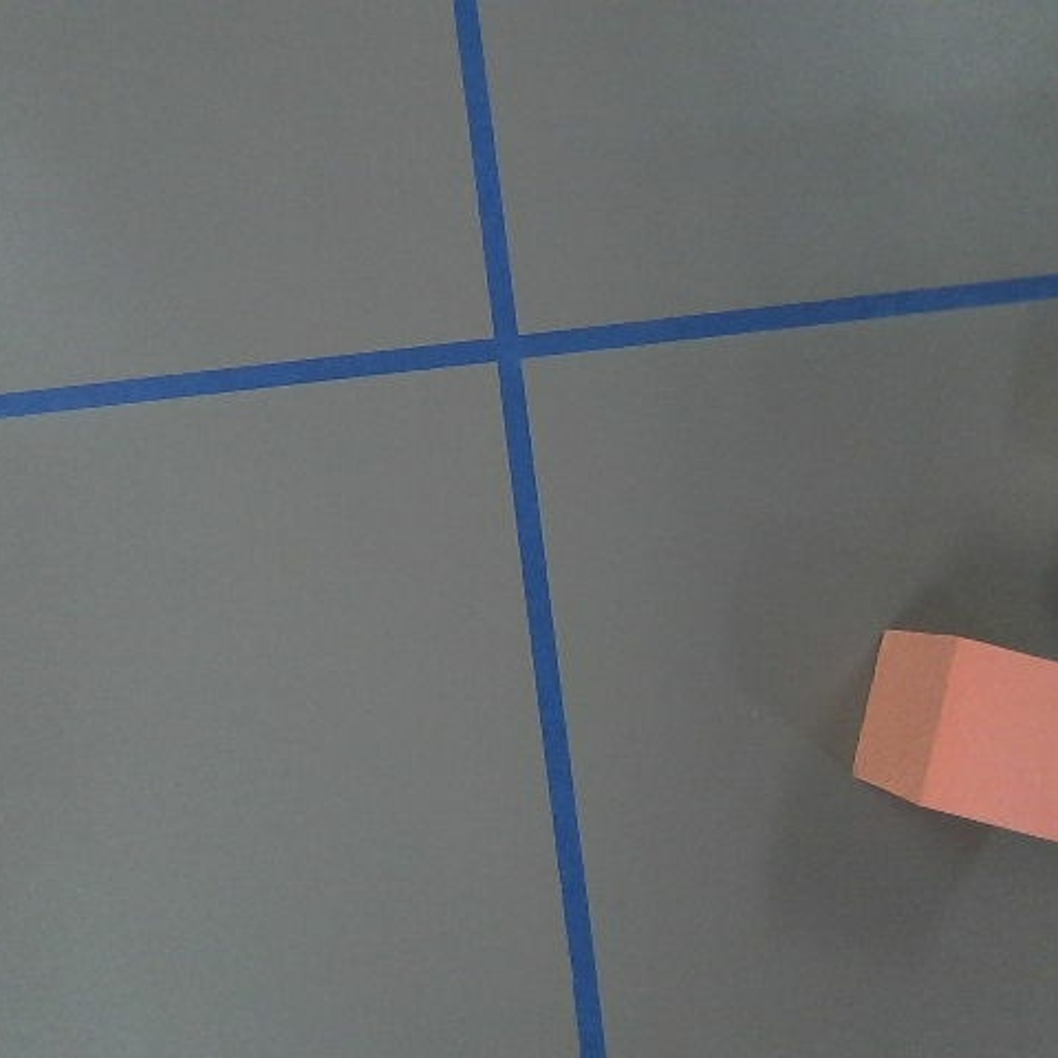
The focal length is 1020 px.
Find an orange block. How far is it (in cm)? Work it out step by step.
Pixel: (990, 739)
Opposite edges: (970, 819), (1011, 652)
Size in pixels = sqrt((1011 - 970)^2 + (819 - 652)^2) = 172 px
Actual size ≈ 5.8 cm
Distance = focal length * actual size / size in pixels = 1020 * 5.8 / 172 = 34.4 cm
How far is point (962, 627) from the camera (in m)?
0.41
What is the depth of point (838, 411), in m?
0.42
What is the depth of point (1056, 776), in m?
0.34
